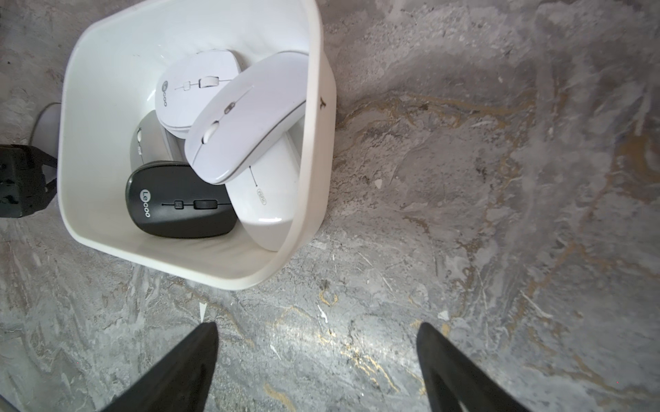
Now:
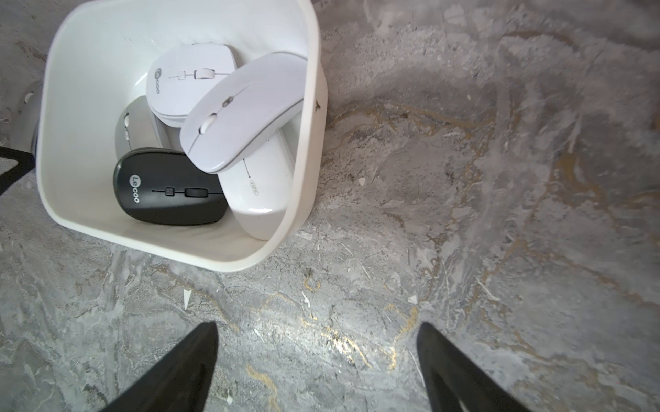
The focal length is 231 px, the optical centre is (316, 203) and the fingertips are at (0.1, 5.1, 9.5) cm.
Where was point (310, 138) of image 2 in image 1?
[316, 139]
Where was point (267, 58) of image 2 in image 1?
[270, 59]
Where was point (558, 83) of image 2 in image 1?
[616, 52]
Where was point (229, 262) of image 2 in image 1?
[236, 278]
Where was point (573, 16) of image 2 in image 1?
out of view
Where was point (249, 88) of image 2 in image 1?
[250, 92]
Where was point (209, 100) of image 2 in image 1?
[211, 108]
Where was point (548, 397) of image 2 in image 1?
out of view
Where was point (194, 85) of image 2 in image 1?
[198, 94]
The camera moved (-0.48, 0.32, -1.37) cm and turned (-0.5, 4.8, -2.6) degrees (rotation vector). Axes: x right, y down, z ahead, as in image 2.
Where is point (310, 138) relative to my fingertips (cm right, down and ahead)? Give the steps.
Match in image 1: (316, 139)
Lens distortion: small, but non-square pixels can throw off triangulation
Depth ~ 12.3 cm
Right of the camera ~ -0.3 cm
Down from the camera ~ -3.2 cm
From the fingertips = (right, down, depth) - fingertips = (-0.3, -3.2, 12.3) - (0.1, 5.1, 9.5) = (-0.4, -8.3, 2.8) cm
Would the fingertips close on that exact spot? no
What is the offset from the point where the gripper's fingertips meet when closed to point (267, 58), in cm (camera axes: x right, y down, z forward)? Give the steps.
Match in image 1: (270, 59)
Lens distortion: small
With the camera's turn undone = (270, 59) rotated by (0.5, -4.8, 2.6) degrees = (256, 51)
Disparity in x = 256 - 267 = -11 px
Pixels from centre = 256 - 316 = -60 px
Depth = (focal length * move right - pixels from centre * move ahead) / disparity = (231 * (-0.48) - (-60) * (-1.37)) / (-11) = (-110.88 - 82.2) / (-11) = -193.08 / (-11) = 17.6 cm
Right of the camera ~ -3.7 cm
Down from the camera ~ -10.3 cm
From the fingertips = (right, down, depth) - fingertips = (-3.7, -10.3, 17.6) - (0.1, 5.1, 9.5) = (-3.8, -15.4, 8.1) cm
Would the fingertips close on that exact spot? no
